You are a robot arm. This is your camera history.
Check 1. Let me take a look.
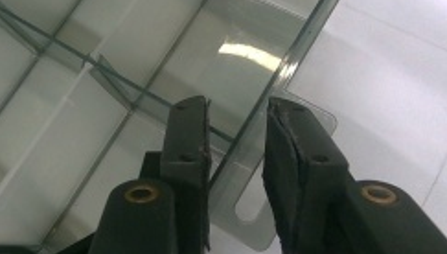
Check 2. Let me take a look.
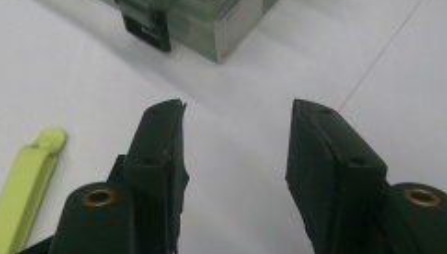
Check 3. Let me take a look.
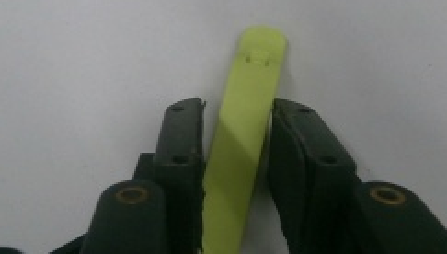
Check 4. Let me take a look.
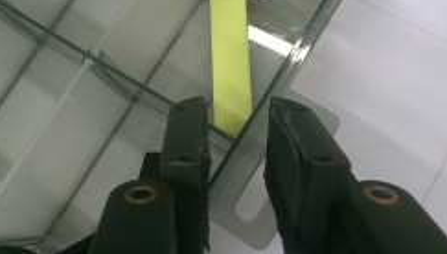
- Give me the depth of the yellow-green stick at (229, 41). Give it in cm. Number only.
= 14.0
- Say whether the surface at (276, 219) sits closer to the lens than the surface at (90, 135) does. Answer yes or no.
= Yes
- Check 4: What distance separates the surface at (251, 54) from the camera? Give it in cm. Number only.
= 15.1
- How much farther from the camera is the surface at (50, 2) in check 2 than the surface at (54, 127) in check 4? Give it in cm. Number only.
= 11.1
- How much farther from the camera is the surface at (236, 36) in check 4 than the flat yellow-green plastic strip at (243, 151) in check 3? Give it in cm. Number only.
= 5.2
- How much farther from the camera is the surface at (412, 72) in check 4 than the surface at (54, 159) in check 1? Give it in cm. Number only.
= 2.4
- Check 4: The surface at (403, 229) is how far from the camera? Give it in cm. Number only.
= 6.3
